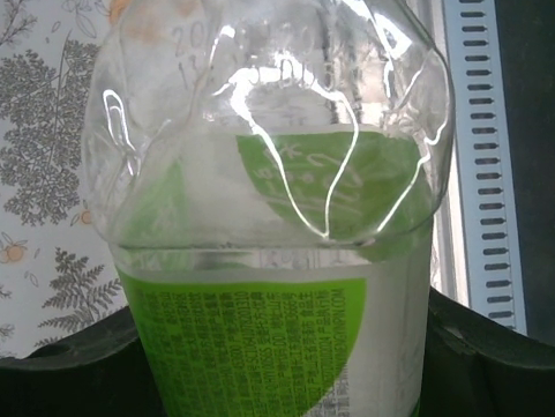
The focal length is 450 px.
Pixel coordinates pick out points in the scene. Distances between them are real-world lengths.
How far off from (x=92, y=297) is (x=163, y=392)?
0.253 m

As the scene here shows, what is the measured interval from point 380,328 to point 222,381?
26 millimetres

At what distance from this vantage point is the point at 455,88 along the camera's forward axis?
326 millimetres

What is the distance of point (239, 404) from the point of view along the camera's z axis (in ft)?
0.236

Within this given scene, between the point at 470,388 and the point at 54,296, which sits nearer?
the point at 470,388

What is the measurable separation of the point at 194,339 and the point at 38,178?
290 mm

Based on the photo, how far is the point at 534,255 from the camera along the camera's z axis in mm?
319

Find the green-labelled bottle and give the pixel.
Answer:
(268, 221)

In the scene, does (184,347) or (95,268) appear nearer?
(184,347)

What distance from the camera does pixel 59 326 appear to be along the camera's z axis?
1.005 feet

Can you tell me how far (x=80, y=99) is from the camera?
0.318 m

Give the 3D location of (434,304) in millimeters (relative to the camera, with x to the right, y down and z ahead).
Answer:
(34, 21, 97)

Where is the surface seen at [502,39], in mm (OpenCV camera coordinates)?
(170, -127, 331)

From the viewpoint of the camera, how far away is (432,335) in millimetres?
82

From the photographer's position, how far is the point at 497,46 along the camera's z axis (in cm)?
33.0

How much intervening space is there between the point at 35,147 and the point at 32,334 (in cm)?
12.6

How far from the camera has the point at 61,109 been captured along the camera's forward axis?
1.041ft
